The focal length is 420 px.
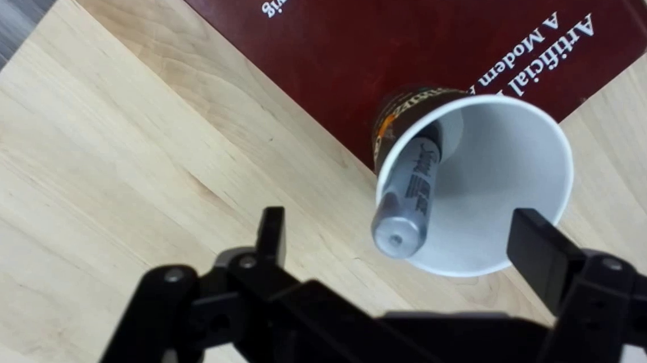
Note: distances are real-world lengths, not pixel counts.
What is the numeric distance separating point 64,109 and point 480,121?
288mm

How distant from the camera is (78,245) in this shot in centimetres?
34.8

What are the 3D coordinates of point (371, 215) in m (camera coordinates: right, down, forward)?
(0.041, 0.029, 0.353)

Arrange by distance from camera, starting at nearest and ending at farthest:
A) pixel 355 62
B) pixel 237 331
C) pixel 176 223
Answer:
pixel 237 331 → pixel 355 62 → pixel 176 223

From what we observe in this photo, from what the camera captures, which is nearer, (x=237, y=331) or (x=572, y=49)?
(x=237, y=331)

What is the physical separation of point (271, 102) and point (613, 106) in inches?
10.44

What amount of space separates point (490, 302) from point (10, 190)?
0.425 metres

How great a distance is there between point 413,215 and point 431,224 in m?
0.085

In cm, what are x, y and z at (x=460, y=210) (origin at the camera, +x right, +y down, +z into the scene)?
(7.8, 1.6, 23.9)

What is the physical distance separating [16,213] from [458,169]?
1.116ft

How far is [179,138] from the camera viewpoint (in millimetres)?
316

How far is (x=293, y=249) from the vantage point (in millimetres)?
363

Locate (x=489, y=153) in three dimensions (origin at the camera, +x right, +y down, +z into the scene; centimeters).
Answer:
(9.6, -1.6, 24.1)

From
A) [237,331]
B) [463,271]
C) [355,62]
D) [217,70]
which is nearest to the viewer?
[237,331]

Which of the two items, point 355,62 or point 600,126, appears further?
point 600,126

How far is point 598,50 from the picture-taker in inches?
10.60

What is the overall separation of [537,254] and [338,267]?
0.244 meters

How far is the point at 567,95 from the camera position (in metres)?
0.281

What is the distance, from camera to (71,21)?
0.279 meters

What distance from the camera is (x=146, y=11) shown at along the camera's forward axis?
27.9 cm

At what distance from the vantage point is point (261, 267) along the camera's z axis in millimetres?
113

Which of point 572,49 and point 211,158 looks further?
point 211,158

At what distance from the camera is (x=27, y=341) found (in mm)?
385
